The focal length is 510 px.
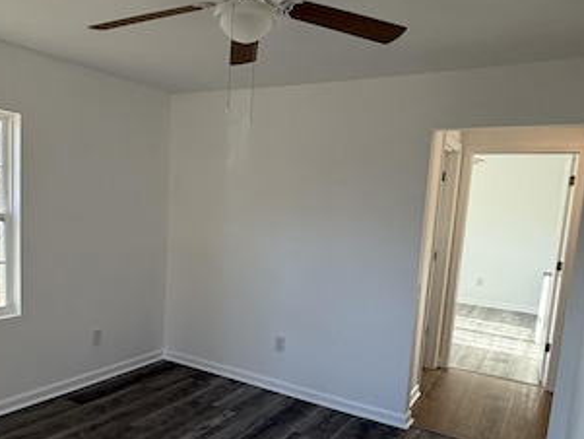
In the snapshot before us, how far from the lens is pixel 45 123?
3269mm

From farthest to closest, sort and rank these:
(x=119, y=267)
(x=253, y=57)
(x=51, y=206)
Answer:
(x=119, y=267) → (x=51, y=206) → (x=253, y=57)

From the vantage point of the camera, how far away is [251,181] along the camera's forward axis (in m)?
4.11

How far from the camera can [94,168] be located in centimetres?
366

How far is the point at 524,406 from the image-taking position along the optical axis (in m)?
4.22

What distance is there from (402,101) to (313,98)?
647 mm

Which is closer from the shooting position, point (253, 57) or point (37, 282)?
point (253, 57)

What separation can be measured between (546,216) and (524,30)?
19.6 feet

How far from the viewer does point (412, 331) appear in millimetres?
3572

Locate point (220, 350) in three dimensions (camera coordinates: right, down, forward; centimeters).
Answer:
(-65, 115, 427)

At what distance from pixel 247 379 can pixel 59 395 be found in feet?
4.93

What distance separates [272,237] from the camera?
159 inches

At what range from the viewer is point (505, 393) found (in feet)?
14.7

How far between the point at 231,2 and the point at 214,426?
2591 mm

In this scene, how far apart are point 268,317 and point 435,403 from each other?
1485 mm

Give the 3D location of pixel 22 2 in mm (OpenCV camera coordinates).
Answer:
(-1282, -1011, 2334)

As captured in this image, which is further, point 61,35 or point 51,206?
point 51,206

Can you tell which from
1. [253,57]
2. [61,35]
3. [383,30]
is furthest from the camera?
[61,35]

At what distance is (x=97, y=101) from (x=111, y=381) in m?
2.18

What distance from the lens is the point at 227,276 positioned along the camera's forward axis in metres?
4.23

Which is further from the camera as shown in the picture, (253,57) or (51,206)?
(51,206)

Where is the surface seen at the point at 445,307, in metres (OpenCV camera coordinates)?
(1.43, 0.88, 5.06)

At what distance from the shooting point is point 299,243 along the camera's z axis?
155 inches
